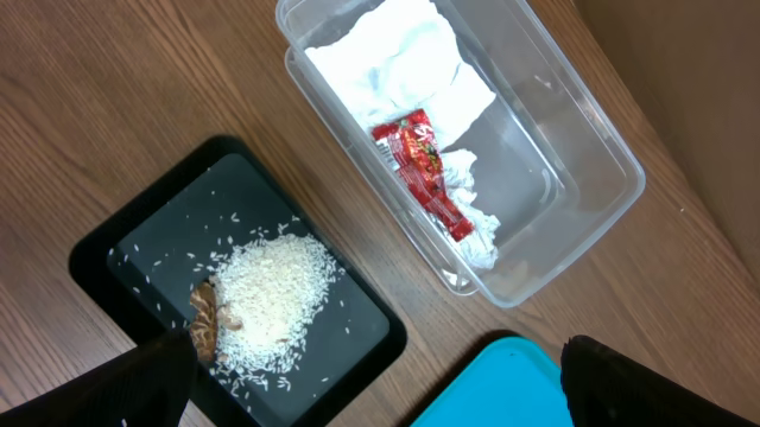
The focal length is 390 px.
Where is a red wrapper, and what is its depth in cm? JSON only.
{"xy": [422, 166], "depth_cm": 37.3}
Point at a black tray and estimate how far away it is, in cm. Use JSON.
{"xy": [107, 255], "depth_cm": 36.5}
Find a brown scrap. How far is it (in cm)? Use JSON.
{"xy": [204, 314], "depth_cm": 35.8}
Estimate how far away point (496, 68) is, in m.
0.422
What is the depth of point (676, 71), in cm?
41.4
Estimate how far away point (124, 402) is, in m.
0.070
